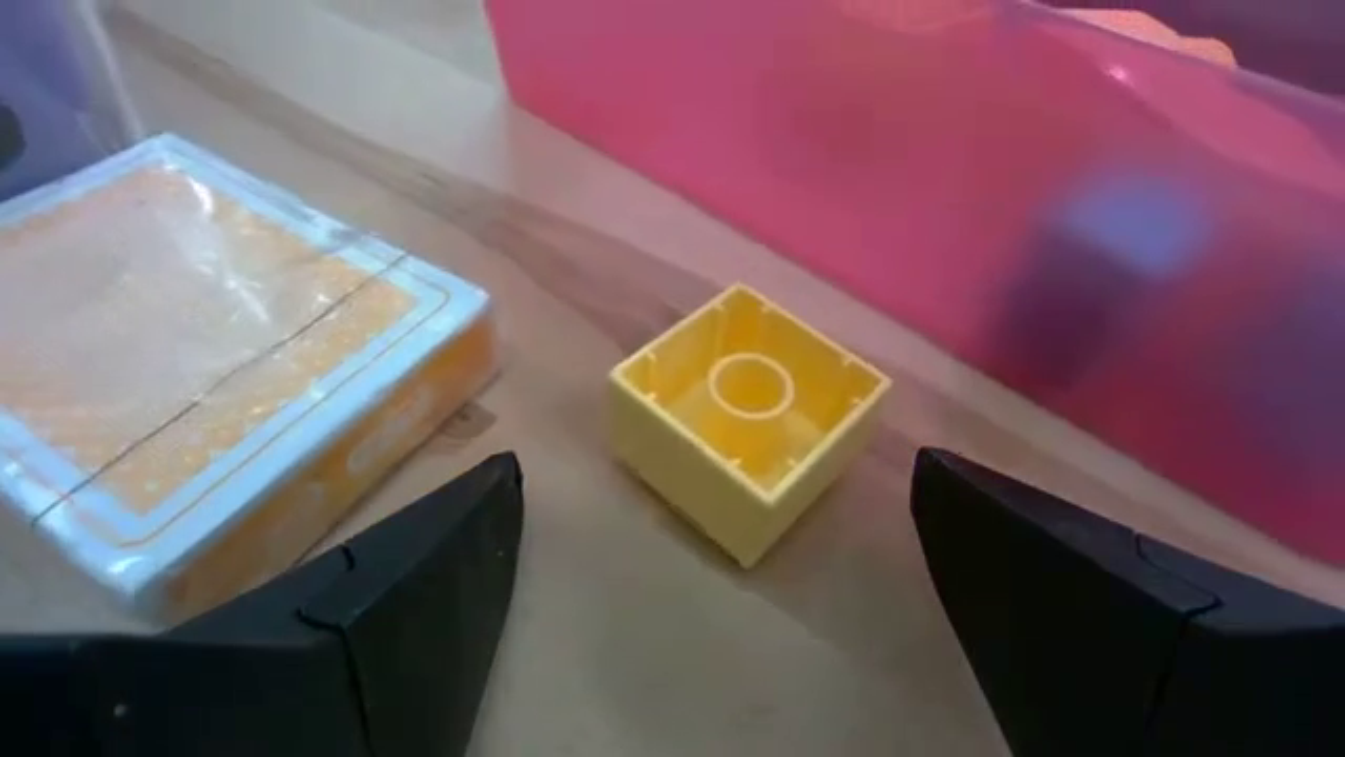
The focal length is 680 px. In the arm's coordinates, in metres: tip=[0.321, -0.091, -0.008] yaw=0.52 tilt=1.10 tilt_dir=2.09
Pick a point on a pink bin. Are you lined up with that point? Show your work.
Pink bin: pixel (883, 190)
Going straight down, the gripper lands at: (734, 488)
Error right in the image ≈ 0.029 m
Error up in the image ≈ 0.053 m
Image right, in the arm's axes = (cos(yaw), sin(yaw)) = (cos(0.52), sin(0.52)) = (0.868, 0.497)
Image up, in the arm's axes = (-sin(yaw), cos(yaw)) = (-0.497, 0.868)
Move = error right * image right + error up * image up = 0.029 * (0.868, 0.497) + 0.053 * (-0.497, 0.868) = (-0.001, 0.060) m
New position = tip + move = (0.321, -0.091) + (-0.001, 0.060) = (0.320, -0.031) m
Distance to move = sqrt((-0.001)^2 + 0.060^2) = 0.060 m
Lined up (within 0.02 m)? 0.060 >= 0.02, so no
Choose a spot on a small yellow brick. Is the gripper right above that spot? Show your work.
Small yellow brick: pixel (749, 413)
Going straight down, the gripper lands at: (734, 488)
Error right in the image ≈ 0.002 m
Error up in the image ≈ 0.014 m
Image right, in the arm's axes = (cos(yaw), sin(yaw)) = (cos(0.52), sin(0.52)) = (0.868, 0.497)
Image up, in the arm's axes = (-sin(yaw), cos(yaw)) = (-0.497, 0.868)
Move = error right * image right + error up * image up = 0.002 * (0.868, 0.497) + 0.014 * (-0.497, 0.868) = (-0.005, 0.013) m
New position = tip + move = (0.321, -0.091) + (-0.005, 0.013) = (0.316, -0.078) m
Distance to move = sqrt((-0.005)^2 + 0.013^2) = 0.014 m
Lined up (within 0.02 m)? 0.014 < 0.02, so yes
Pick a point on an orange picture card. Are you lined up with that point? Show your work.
Orange picture card: pixel (202, 455)
Going straight down, the gripper lands at: (734, 488)
Error right in the image ≈ -0.081 m
Error up in the image ≈ -0.002 m
Image right, in the arm's axes = (cos(yaw), sin(yaw)) = (cos(0.52), sin(0.52)) = (0.868, 0.497)
Image up, in the arm's axes = (-sin(yaw), cos(yaw)) = (-0.497, 0.868)
Move = error right * image right + error up * image up = -0.081 * (0.868, 0.497) + (-0.002) * (-0.497, 0.868) = (-0.069, -0.042) m
New position = tip + move = (0.321, -0.091) + (-0.069, -0.042) = (0.252, -0.133) m
Distance to move = sqrt((-0.069)^2 + (-0.042)^2) = 0.081 m
Lined up (within 0.02 m)? 0.081 >= 0.02, so no
